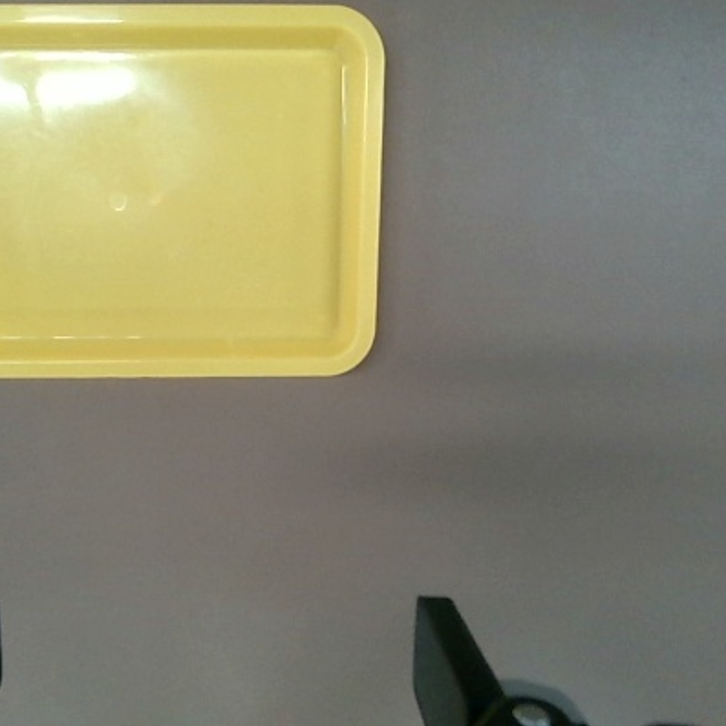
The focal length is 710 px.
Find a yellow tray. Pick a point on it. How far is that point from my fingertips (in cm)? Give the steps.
Where the fingertips would meet: at (214, 609), depth ≈ 16.4 cm
Yellow tray: at (152, 176), depth ≈ 53.7 cm
Forward = object depth − fingertip depth = 53.7 − 16.4 = 37.3 cm
Right of the fingertips ≈ -7.1 cm
Down from the fingertips ≈ -19.3 cm
Straight-line distance = √(forward² + right² + down²) = √(37.3² + (-7.1)² + (-19.3)²) = 42.6 cm
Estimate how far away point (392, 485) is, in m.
0.59
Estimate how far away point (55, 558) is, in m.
0.61
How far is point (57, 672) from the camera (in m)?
0.63
